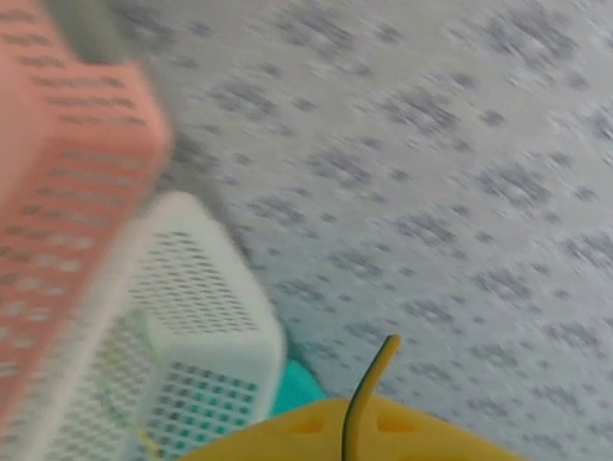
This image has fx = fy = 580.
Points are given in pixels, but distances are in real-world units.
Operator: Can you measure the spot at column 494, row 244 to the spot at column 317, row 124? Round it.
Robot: ~17 cm
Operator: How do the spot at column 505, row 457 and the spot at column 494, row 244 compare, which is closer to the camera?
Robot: the spot at column 505, row 457
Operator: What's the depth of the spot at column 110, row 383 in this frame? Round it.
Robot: ~47 cm
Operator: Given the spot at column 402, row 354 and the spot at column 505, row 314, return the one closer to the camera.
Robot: the spot at column 505, row 314
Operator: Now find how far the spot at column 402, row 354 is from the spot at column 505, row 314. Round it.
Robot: ~14 cm
